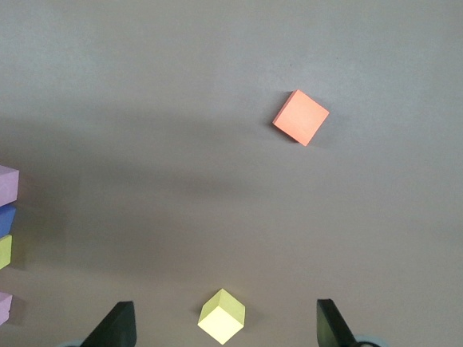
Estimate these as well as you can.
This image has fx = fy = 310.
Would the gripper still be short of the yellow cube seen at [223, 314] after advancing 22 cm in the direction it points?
yes

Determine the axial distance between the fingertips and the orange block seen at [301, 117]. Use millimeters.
approx. 315 mm

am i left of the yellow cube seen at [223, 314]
no

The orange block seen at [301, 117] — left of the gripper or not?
no

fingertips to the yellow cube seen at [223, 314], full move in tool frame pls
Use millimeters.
left 29 mm, down 207 mm, forward 375 mm

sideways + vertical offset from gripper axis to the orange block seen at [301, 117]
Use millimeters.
right 95 mm, up 136 mm

